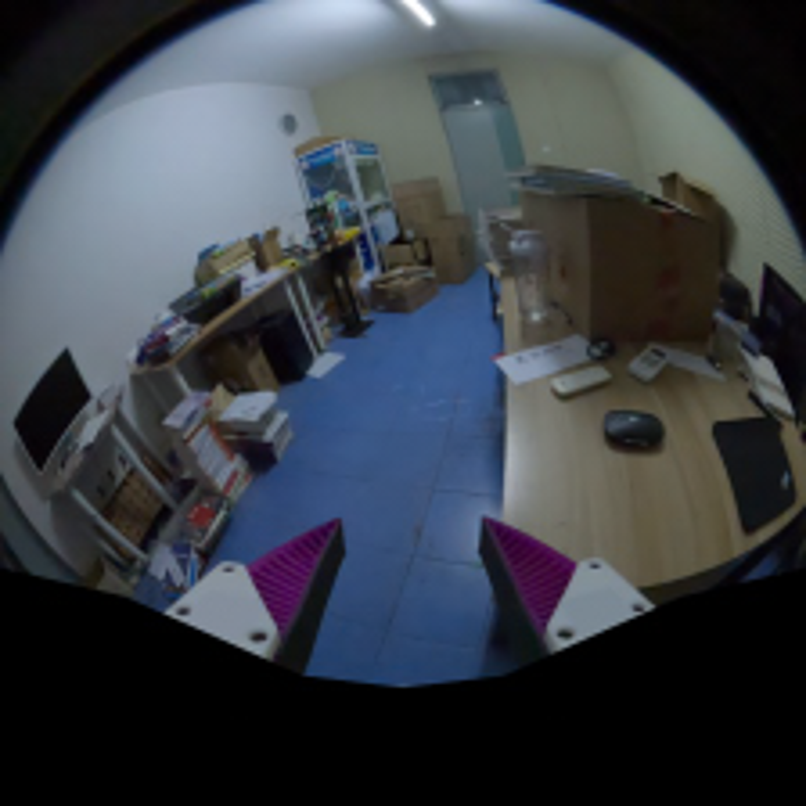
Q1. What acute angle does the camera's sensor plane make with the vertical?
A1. 38°

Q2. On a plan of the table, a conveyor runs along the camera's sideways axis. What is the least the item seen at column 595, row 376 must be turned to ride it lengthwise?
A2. 10°

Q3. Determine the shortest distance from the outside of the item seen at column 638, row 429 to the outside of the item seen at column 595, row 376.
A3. 81 mm

